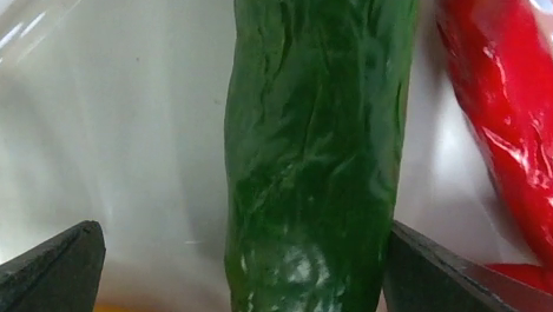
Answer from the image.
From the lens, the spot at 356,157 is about 10.1cm away.
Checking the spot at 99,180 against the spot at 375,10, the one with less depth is the spot at 375,10.
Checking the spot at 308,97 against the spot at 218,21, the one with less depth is the spot at 308,97.
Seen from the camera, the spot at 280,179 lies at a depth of 10.2cm.
